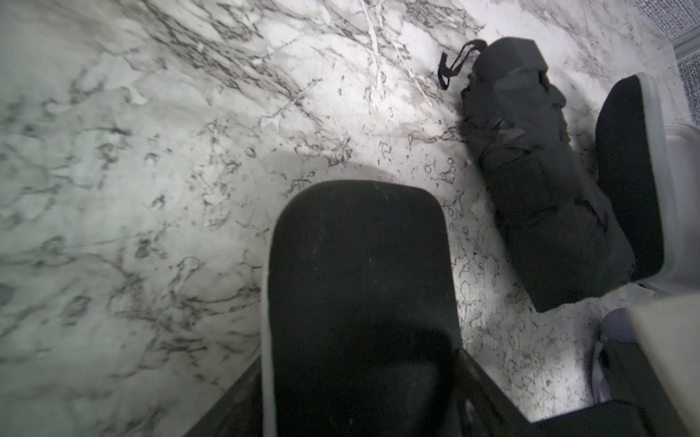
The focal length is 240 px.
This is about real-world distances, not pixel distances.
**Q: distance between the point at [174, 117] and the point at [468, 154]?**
approx. 17.1 cm

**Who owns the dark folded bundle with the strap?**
The photo doesn't show who owns it, so I can't tell.

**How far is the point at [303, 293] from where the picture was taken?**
approx. 7.4 cm

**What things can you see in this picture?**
I can see a flat dark object with rounded corners and a pale edge, a folded dark umbrella-like bundle with a wrist strap, another dark pad with a pale rim, and some partly visible items at the right edge, all around a marbled surface.

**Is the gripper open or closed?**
I can't tell for sure, because the gripper's fingers are only partly visible in the dark area at the bottom edge.

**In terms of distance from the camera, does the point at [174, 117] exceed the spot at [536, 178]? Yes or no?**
no

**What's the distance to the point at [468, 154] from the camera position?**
approx. 17.5 cm

